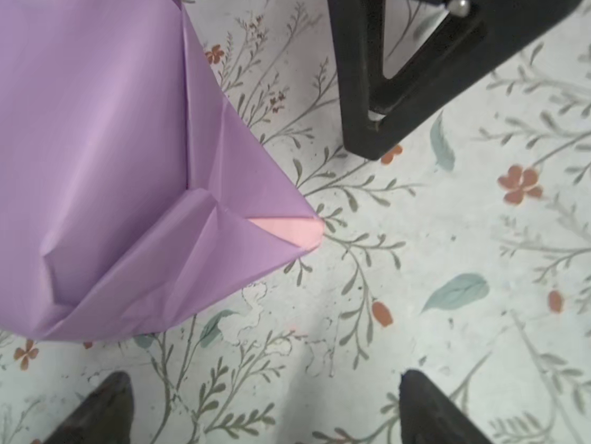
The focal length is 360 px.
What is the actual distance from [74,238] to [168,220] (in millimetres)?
42

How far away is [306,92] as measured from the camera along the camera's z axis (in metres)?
0.20

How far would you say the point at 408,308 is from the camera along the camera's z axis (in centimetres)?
16.8

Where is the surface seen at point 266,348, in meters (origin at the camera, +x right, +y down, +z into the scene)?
(-0.014, 0.055, 0.171)

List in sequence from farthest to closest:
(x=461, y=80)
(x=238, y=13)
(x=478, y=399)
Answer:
1. (x=238, y=13)
2. (x=478, y=399)
3. (x=461, y=80)

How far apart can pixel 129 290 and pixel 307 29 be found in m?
0.17

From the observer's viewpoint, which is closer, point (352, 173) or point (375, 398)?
point (375, 398)

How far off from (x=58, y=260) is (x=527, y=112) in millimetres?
217

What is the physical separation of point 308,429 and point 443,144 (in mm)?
141

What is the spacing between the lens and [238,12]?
22.9cm

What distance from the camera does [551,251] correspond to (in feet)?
0.55

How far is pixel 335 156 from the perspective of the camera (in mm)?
192

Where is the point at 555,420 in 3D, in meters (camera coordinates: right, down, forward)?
(0.099, 0.070, 0.151)

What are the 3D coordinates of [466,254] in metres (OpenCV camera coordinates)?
(0.078, 0.013, 0.171)

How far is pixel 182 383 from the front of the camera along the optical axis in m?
0.17

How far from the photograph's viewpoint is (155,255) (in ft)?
0.49

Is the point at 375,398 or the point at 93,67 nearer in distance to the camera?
the point at 93,67

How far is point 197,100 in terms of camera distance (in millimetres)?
162

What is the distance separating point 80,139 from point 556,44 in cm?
23.5

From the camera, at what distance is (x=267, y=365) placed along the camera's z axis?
169 mm

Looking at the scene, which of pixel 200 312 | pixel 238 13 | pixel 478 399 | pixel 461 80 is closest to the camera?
pixel 461 80

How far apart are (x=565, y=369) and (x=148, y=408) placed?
18.0 cm

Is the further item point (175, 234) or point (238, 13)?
point (238, 13)
